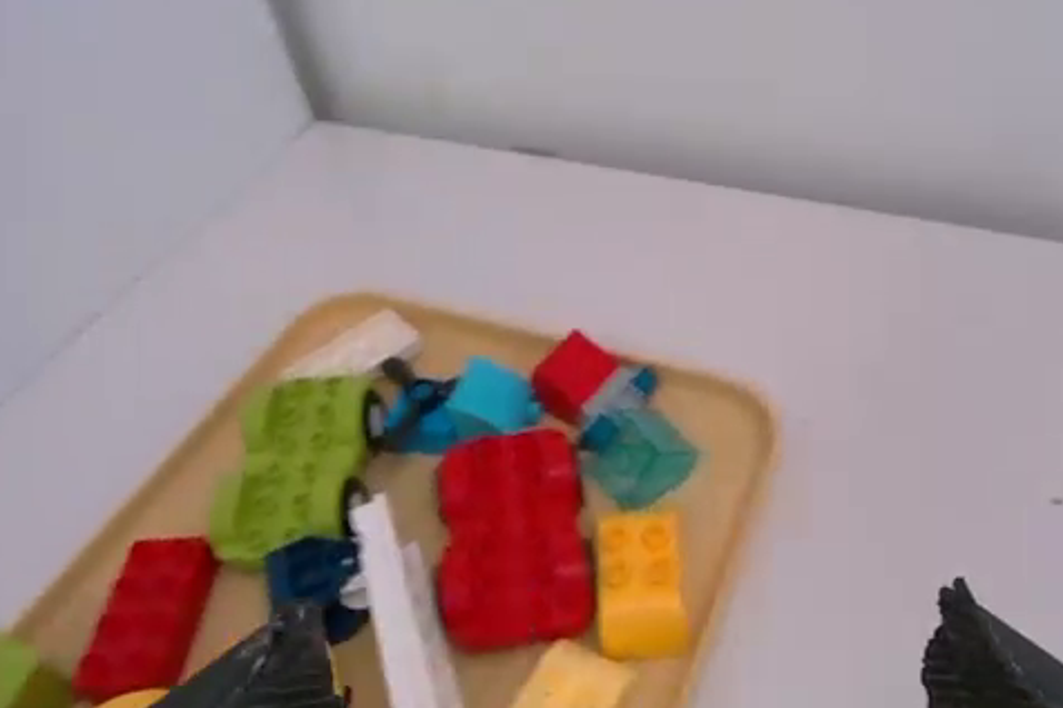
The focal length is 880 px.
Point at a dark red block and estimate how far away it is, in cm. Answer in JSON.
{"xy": [148, 617], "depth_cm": 34.0}
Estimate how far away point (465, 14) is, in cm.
56.5
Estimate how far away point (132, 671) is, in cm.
32.6
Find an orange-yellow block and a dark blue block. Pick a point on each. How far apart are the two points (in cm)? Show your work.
Orange-yellow block: at (644, 579), depth ≈ 33.9 cm
Dark blue block: at (309, 579), depth ≈ 33.4 cm
Offset in the image plane ≈ 12.9 cm
Depth offset = 33.9 - 33.4 = 0.5 cm
Total distance = √(offset in the image plane² + depth offset²) = √(12.9² + 0.5²) = 12.9 cm
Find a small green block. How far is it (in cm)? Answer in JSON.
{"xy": [7, 684], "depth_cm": 31.6}
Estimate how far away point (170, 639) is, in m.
0.336
